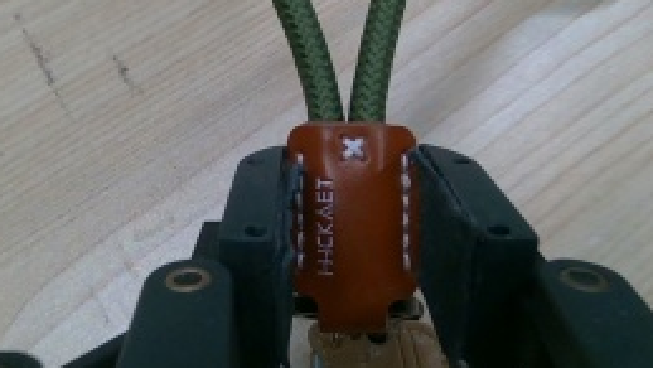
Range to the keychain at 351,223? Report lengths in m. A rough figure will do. 0.09 meters
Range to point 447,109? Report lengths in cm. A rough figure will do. 16 centimeters
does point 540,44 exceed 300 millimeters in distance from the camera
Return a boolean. false
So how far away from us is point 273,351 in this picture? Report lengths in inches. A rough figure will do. 3 inches
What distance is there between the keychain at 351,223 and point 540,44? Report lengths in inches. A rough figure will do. 4 inches
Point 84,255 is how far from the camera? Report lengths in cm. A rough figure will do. 15 centimeters
